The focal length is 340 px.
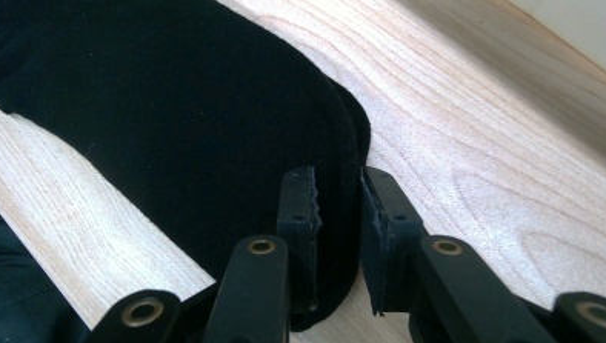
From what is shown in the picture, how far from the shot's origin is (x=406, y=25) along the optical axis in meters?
0.125

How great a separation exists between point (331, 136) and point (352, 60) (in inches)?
1.65

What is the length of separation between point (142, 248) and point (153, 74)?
2.59 inches

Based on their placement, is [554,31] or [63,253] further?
[63,253]

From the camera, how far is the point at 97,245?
0.131 meters

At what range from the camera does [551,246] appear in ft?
0.351

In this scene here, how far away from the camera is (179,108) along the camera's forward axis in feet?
0.390

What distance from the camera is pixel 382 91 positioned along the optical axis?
4.84 inches

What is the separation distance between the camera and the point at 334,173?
97 mm

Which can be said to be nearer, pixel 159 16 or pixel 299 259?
pixel 299 259

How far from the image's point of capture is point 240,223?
0.105 m

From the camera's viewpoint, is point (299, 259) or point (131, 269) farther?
point (131, 269)

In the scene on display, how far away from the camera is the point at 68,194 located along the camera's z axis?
137 millimetres

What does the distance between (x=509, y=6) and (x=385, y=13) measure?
44 mm

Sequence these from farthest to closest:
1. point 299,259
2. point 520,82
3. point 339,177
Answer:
point 520,82 > point 339,177 > point 299,259

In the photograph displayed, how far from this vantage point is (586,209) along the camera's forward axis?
0.107m

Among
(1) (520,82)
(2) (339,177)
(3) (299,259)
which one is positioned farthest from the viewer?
(1) (520,82)

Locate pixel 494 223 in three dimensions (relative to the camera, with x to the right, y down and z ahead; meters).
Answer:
(0.064, 0.018, 0.111)

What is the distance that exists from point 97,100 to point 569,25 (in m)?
0.166

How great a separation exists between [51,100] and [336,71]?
4.47 inches

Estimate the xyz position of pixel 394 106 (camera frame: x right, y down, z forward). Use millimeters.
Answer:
(33, -24, 121)

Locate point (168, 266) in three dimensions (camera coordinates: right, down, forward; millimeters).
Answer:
(-50, 36, 125)
